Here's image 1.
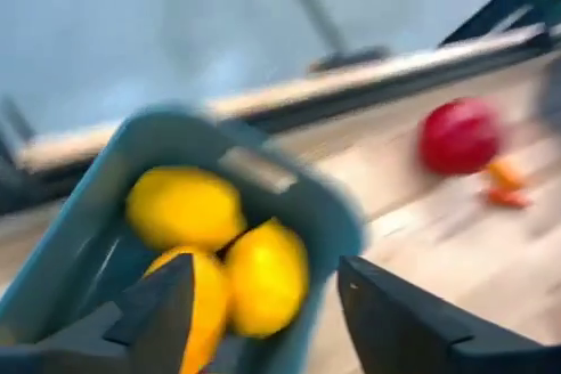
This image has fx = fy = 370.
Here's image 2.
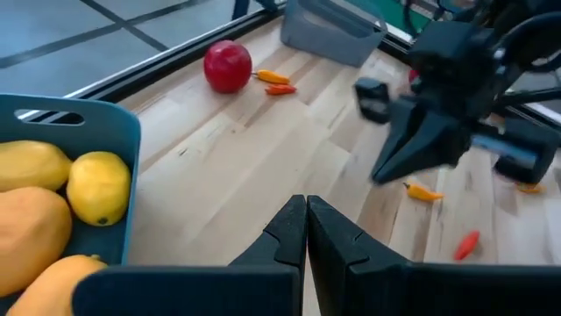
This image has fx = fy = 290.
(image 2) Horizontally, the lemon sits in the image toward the left.
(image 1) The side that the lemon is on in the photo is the left.
